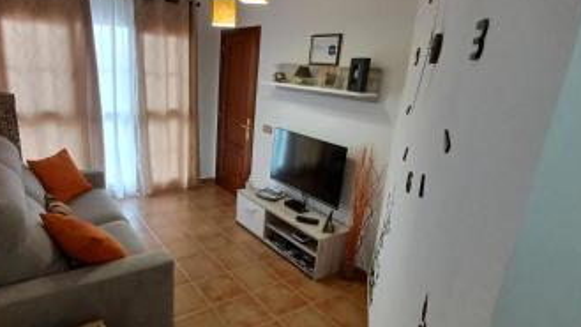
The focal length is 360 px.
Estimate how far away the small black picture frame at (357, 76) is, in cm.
258.4
